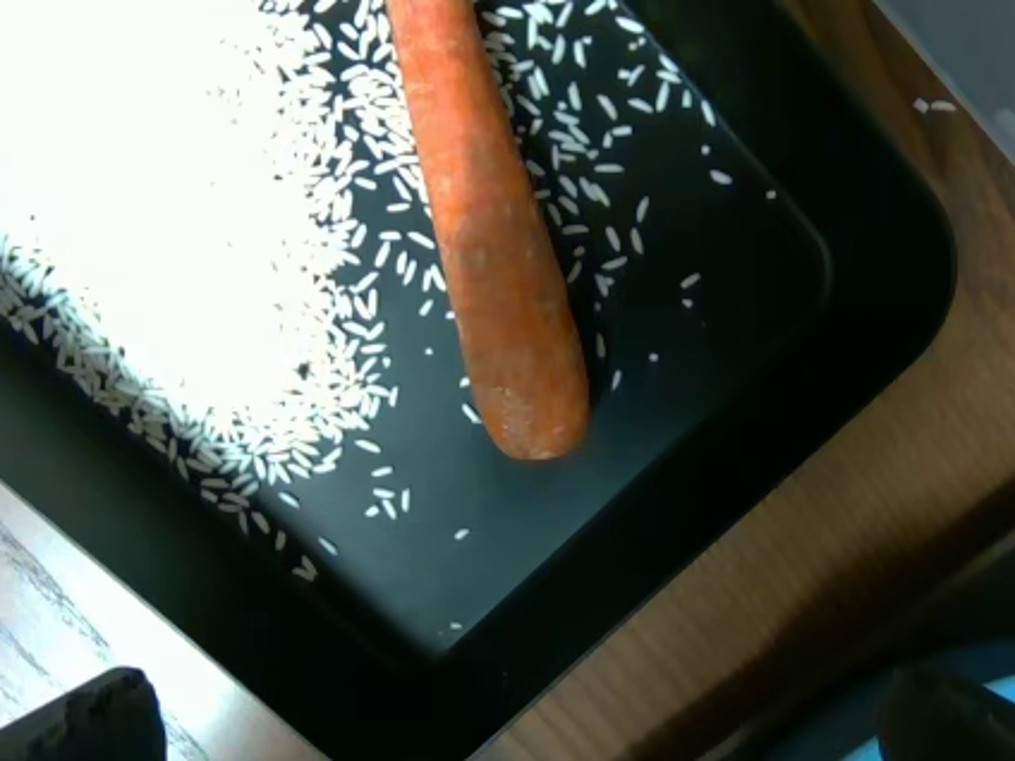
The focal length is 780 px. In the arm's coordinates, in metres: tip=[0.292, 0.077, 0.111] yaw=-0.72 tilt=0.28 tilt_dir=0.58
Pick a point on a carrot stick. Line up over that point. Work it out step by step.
Carrot stick: at (506, 288)
Where the gripper would land: (479, 474)
Gap right in the picture ≈ 0.005 m
Gap up in the picture ≈ 0.050 m
Picture right, in the arm's axes = (cos(yaw), sin(yaw)) = (cos(-0.72), sin(-0.72)) = (0.752, -0.659)
Picture up, in the arm's axes = (-sin(yaw), cos(yaw)) = (0.659, 0.752)
Move = gap right · picture right + gap up · picture up = 0.005 · (0.752, -0.659) + 0.050 · (0.659, 0.752) = (0.037, 0.034) m
Target = tip + move = (0.292, 0.077) + (0.037, 0.034) = (0.329, 0.111) m
Length of the move = √(0.037² + 0.034²) = 0.050 m
Already lined up (within 0.02 m)? 0.050 ≥ 0.02, so no
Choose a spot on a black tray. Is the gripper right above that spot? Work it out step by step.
Black tray: at (400, 690)
Where the gripper would land: (479, 474)
Gap right in the picture ≈ -0.022 m
Gap up in the picture ≈ -0.062 m
Picture right, in the arm's axes = (cos(yaw), sin(yaw)) = (cos(-0.72), sin(-0.72)) = (0.752, -0.659)
Picture up, in the arm's axes = (-sin(yaw), cos(yaw)) = (0.659, 0.752)
Move = gap right · picture right + gap up · picture up = -0.022 · (0.752, -0.659) + (-0.062) · (0.659, 0.752) = (-0.057, -0.032) m
Target = tip + move = (0.292, 0.077) + (-0.057, -0.032) = (0.235, 0.045) m
Length of the move = √((-0.057)² + (-0.032)²) = 0.065 m
Lined up (within 0.02 m)? 0.065 ≥ 0.02, so no
